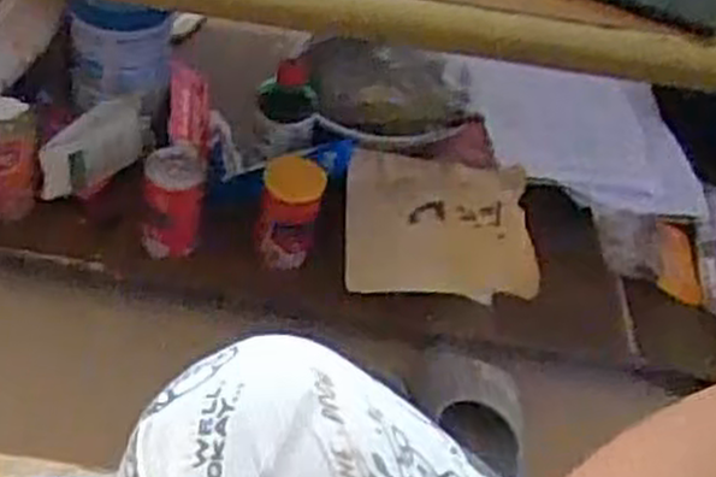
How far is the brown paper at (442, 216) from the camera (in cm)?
103.4
